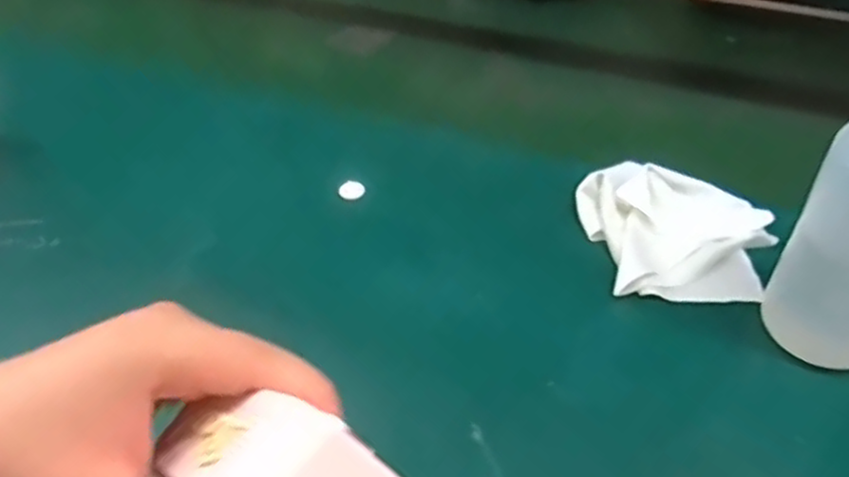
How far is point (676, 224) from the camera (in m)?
0.512
